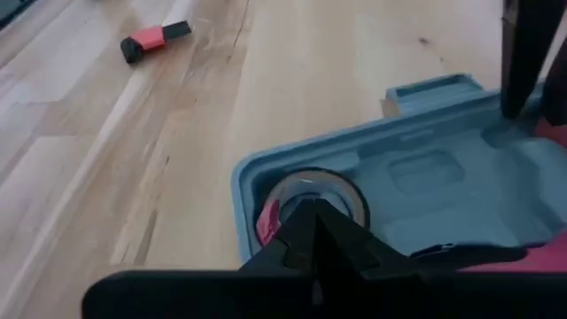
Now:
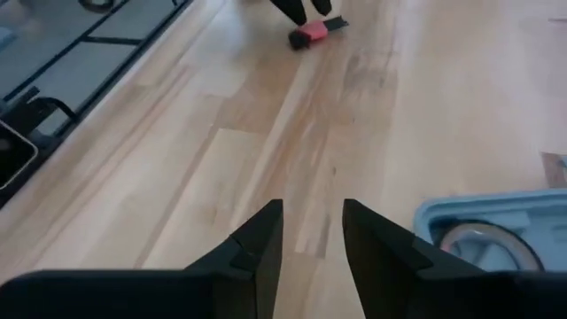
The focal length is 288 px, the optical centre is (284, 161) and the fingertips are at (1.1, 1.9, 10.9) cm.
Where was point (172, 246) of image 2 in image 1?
out of view
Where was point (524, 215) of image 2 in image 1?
[354, 154]
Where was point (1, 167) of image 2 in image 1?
out of view
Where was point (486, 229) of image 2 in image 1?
[315, 176]
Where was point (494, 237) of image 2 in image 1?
[324, 184]
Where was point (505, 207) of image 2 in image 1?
[334, 149]
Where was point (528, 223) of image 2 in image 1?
[358, 162]
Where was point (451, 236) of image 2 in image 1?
[278, 190]
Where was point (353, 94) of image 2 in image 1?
[198, 75]
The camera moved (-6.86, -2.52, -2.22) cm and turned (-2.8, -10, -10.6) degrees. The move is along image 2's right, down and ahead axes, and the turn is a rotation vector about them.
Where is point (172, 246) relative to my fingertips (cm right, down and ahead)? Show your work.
Match in image 1: out of view, so can't triangulate
Estimated depth ≈ 17.9 cm
Right of the camera = (x − centre x) × depth / focal length = (172 − 284) × 17.9 / 288 = -7.0 cm
Down from the camera = (y − centre y) × depth / focal length = (246 − 161) × 17.9 / 288 = 5.3 cm
Offset = (right, down, depth) − fingertips = (-7.0, 5.3, 17.9) − (1.1, 1.9, 10.9) = (-8.1, 3.4, 7.0) cm
Between the fingers? no
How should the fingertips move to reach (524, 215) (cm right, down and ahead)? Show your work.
Match in image 1: (354, 154)
Lens distortion: small
Corrected for the turn = (354, 154) rotated by (2.8, 10, 10.6) degrees = (411, 158)
Disparity in x = 411 − 524 = -113 px
Pixels from centre = 411 − 284 = 127 px
Depth = (focal length × move right − pixels from centre × move ahead) / disparity = (288 × (-6.86) − 127 × (-2.22)) / (-113) = (-1975.68 − (-281.94)) / (-113) = -1693.74 / (-113) = 15.0 cm
Right of the camera ≈ 12.7 cm
Down from the camera ≈ 2.9 cm
Offset = (right, down, depth) − fingertips = (12.7, 2.9, 15.0) − (1.1, 1.9, 10.9) = (11.6, 1.0, 4.1) cm
Between the fingers? no
